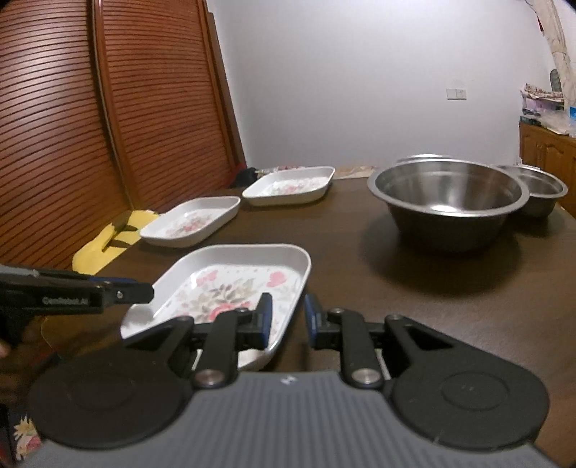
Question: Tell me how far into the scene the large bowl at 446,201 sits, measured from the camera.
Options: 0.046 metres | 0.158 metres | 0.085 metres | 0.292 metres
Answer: 0.292 metres

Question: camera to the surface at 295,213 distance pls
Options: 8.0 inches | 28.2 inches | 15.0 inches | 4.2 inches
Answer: 15.0 inches

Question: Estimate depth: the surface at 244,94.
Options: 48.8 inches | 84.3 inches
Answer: 84.3 inches

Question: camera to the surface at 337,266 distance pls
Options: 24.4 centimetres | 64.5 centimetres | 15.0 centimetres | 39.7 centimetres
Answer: 24.4 centimetres

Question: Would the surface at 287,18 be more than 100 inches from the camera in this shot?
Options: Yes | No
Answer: No

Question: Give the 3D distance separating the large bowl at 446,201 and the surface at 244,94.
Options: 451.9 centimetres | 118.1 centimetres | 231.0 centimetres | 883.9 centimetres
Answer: 231.0 centimetres

